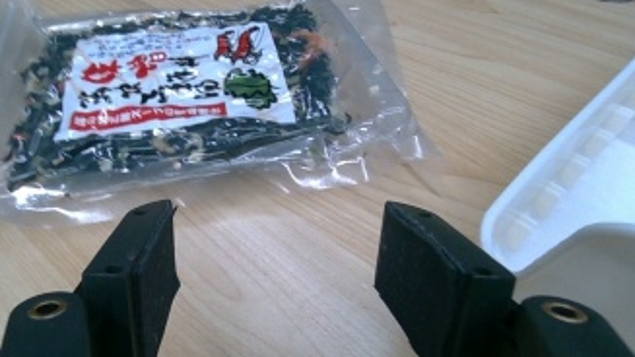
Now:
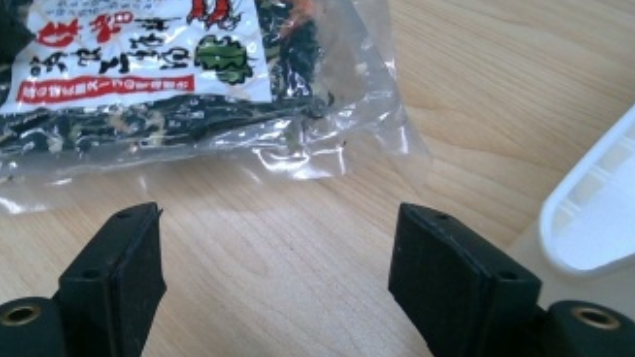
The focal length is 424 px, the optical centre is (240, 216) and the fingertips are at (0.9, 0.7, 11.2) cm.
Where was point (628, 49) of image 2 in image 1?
[580, 75]
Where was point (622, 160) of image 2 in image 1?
[577, 175]
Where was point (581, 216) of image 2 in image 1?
[539, 229]
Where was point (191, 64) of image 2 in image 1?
[221, 94]
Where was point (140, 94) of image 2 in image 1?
[179, 119]
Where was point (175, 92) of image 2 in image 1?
[210, 116]
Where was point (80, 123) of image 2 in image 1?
[127, 145]
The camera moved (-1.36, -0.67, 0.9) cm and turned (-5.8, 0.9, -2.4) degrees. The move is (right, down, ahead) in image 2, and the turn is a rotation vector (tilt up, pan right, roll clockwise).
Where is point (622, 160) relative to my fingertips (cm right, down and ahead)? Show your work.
Match in image 1: (577, 175)
Lens distortion: small
With the camera's turn undone = (577, 175) rotated by (5.8, -0.9, 2.4) degrees = (573, 146)
Shift in x = 573 - 622 = -49 px
Pixels from centre = 573 - 240 = 333 px
Depth = (focal length * move right - pixels from centre * move ahead) / shift = (424 * (-1.36) - 333 * 0.9) / (-49) = (-576.64 - 299.7) / (-49) = -876.34 / (-49) = 17.9 cm
Right of the camera ≈ 16.3 cm
Down from the camera ≈ -2.4 cm
Offset = (right, down, depth) - fingertips = (16.3, -2.4, 17.9) - (0.9, 0.7, 11.2) = (15.4, -3.1, 6.7) cm
Would closing now pinch that exact spot? no
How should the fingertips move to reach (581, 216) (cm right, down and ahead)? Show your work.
Match in image 1: (539, 229)
Lens distortion: small
With the camera's turn undone = (539, 229) rotated by (5.8, -0.9, 2.4) degrees = (529, 198)
Shift in x = 529 - 581 = -52 px
Pixels from centre = 529 - 240 = 289 px
Depth = (focal length * move right - pixels from centre * move ahead) / shift = (424 * (-1.36) - 289 * 0.9) / (-52) = (-576.64 - 260.1) / (-52) = -836.74 / (-52) = 16.1 cm
Right of the camera ≈ 13.1 cm
Down from the camera ≈ 0.0 cm
Offset = (right, down, depth) - fingertips = (13.1, 0.0, 16.1) - (0.9, 0.7, 11.2) = (12.2, -0.7, 4.9) cm
Would closing now pinch that exact spot? no
